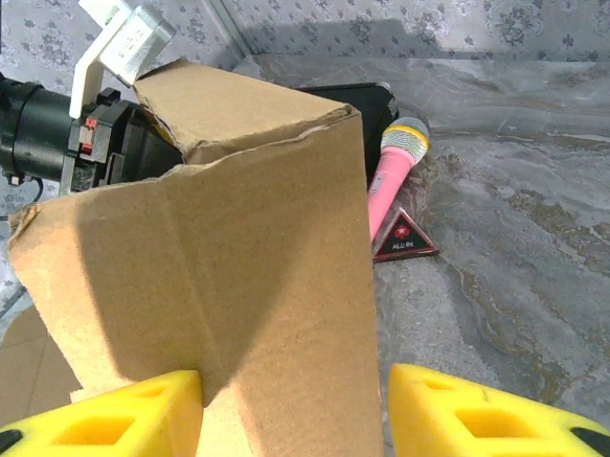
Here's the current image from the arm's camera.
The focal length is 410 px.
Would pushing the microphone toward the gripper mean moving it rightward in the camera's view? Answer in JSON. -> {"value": "no"}
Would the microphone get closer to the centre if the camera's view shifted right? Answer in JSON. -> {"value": "yes"}
